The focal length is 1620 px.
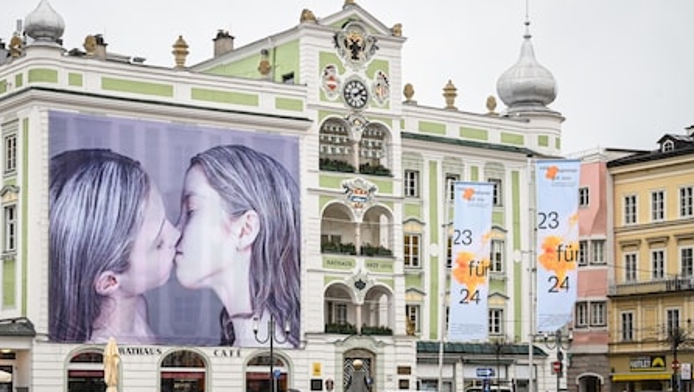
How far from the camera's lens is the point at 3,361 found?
6159 centimetres

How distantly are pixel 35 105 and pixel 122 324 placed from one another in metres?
9.23

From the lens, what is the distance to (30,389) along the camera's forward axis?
61.0 meters

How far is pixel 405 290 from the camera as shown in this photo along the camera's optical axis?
75452 millimetres

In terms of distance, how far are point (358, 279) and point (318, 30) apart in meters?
11.0

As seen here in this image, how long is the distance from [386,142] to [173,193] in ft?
39.3

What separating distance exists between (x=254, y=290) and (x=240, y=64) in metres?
12.1

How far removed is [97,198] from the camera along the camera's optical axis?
6317cm

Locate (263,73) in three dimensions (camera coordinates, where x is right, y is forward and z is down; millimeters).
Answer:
(-3609, 70107, -5296)

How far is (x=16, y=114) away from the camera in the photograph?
209 ft

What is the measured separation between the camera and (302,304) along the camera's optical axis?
6893 cm

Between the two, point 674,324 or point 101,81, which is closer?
point 101,81

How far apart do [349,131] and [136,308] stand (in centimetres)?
1361

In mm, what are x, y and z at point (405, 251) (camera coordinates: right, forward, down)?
(2759, 76598, 2613)

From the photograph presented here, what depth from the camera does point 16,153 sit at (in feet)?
210

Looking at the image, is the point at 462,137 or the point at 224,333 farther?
the point at 462,137

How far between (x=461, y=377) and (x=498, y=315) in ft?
12.7

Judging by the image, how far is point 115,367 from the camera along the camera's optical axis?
195 ft

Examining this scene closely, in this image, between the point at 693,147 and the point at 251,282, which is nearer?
the point at 251,282

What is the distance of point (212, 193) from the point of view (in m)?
66.4

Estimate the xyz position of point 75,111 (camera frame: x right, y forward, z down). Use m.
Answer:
(-10.66, 63.27, -3.33)
